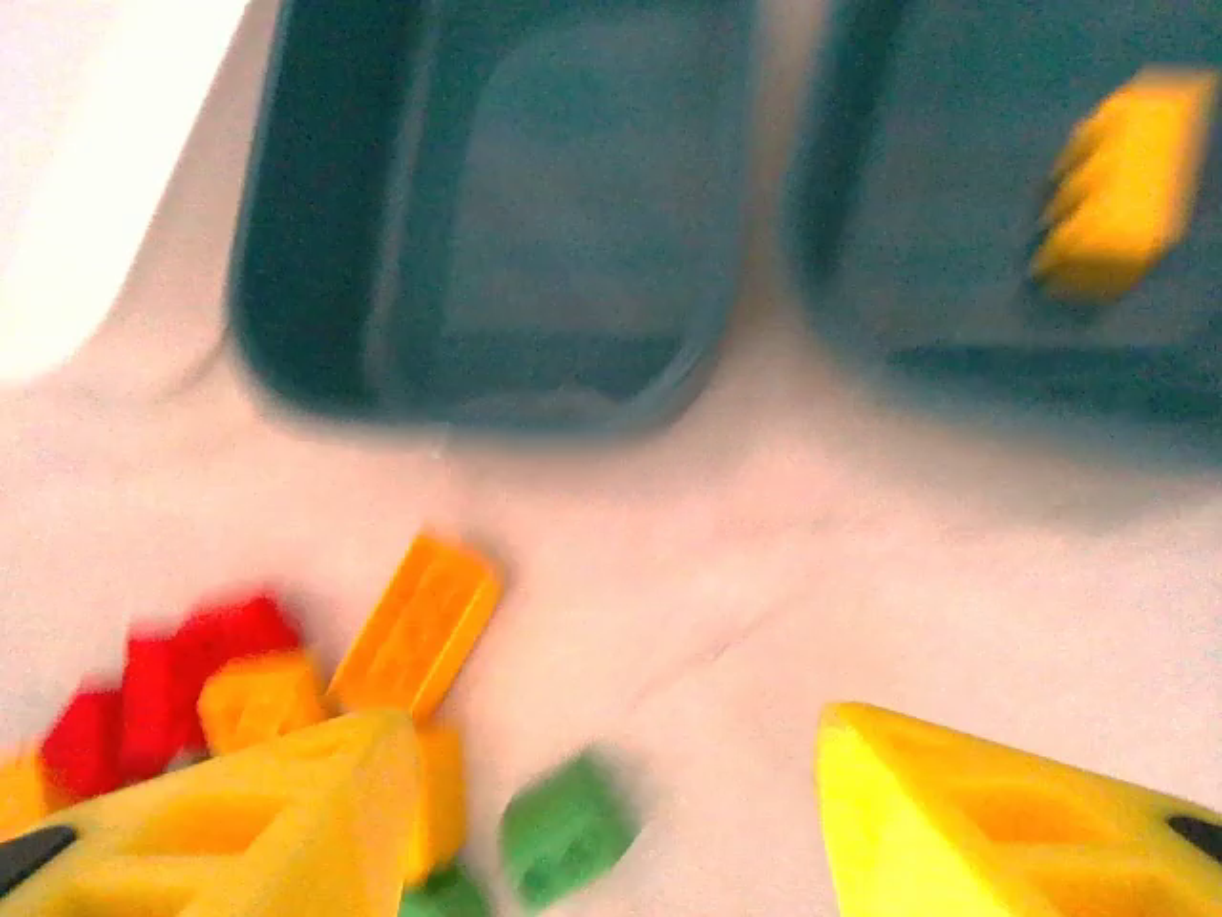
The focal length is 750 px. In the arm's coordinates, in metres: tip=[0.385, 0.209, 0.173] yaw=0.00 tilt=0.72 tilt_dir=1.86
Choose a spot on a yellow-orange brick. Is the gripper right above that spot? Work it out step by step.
Yellow-orange brick: pixel (440, 820)
Where the gripper would land: (734, 674)
Error right in the picture: about -0.095 m
Error up in the picture: about -0.045 m
Picture right, in the arm's axes = (cos(yaw), sin(yaw)) = (cos(0.00), sin(0.00)) = (1.000, 0.000)
Picture up, in the arm's axes = (-sin(yaw), cos(yaw)) = (0.000, 1.000)
Move = error right * picture right + error up * picture up = -0.095 * (1.000, 0.000) + (-0.045) * (0.000, 1.000) = (-0.095, -0.045) m
Target = tip + move = (0.385, 0.209) + (-0.095, -0.045) = (0.290, 0.164) m
Length of the move = sqrt((-0.095)^2 + (-0.045)^2) = 0.105 m
Lined up (within 0.02 m)? 0.105 >= 0.02, so no
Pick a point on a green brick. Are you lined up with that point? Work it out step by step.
Green brick: pixel (566, 826)
Where the gripper would land: (734, 674)
Error right in the picture: about -0.048 m
Error up in the picture: about -0.042 m
Picture right, in the arm's axes = (cos(yaw), sin(yaw)) = (cos(0.00), sin(0.00)) = (1.000, 0.000)
Picture up, in the arm's axes = (-sin(yaw), cos(yaw)) = (0.000, 1.000)
Move = error right * picture right + error up * picture up = -0.048 * (1.000, 0.000) + (-0.042) * (0.000, 1.000) = (-0.048, -0.042) m
Target = tip + move = (0.385, 0.209) + (-0.048, -0.042) = (0.337, 0.167) m
Length of the move = sqrt((-0.048)^2 + (-0.042)^2) = 0.064 m
Lined up (within 0.02 m)? 0.064 >= 0.02, so no
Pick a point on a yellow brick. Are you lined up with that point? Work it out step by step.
Yellow brick: pixel (260, 698)
Where the gripper would land: (734, 674)
Error right in the picture: about -0.154 m
Error up in the picture: about -0.007 m
Picture right, in the arm's axes = (cos(yaw), sin(yaw)) = (cos(0.00), sin(0.00)) = (1.000, 0.000)
Picture up, in the arm's axes = (-sin(yaw), cos(yaw)) = (0.000, 1.000)
Move = error right * picture right + error up * picture up = -0.154 * (1.000, 0.000) + (-0.007) * (0.000, 1.000) = (-0.154, -0.007) m
Target = tip + move = (0.385, 0.209) + (-0.154, -0.007) = (0.231, 0.202) m
Length of the move = sqrt((-0.154)^2 + (-0.007)^2) = 0.154 m
Lined up (within 0.02 m)? 0.154 >= 0.02, so no
